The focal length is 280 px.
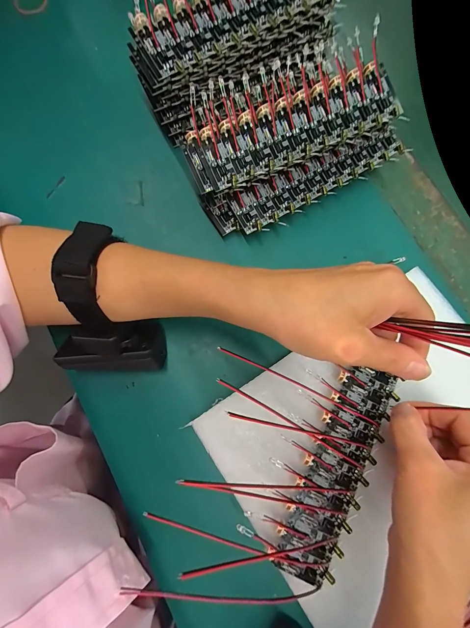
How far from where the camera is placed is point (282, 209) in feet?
0.753

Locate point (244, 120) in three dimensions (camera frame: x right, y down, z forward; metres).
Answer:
(0.007, -0.143, 0.207)

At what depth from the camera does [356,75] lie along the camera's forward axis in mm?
218

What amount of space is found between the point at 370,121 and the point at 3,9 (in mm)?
389

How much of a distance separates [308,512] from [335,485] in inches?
1.02

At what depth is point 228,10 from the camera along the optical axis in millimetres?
205

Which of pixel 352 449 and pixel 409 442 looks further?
pixel 352 449

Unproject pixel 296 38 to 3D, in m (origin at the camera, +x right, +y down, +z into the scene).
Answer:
(0.050, -0.227, 0.229)

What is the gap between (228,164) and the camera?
8.14 inches

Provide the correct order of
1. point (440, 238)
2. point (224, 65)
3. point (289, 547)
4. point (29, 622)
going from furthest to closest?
point (440, 238) → point (224, 65) → point (289, 547) → point (29, 622)

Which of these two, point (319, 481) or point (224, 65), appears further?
point (224, 65)

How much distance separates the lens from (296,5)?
0.210 m

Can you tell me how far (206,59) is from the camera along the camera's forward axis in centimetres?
20.2

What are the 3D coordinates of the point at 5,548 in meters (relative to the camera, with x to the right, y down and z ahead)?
(-0.106, 0.108, 0.129)

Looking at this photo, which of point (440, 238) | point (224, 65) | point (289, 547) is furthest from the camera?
point (440, 238)

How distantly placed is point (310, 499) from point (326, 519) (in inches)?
0.63

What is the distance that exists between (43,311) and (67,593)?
0.497ft

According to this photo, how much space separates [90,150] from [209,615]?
516 mm

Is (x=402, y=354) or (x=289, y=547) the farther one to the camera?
(x=289, y=547)

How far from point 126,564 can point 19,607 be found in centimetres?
5.4

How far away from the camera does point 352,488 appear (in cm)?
19.3

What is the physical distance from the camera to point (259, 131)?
21.0cm

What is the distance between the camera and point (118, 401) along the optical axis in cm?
21.6
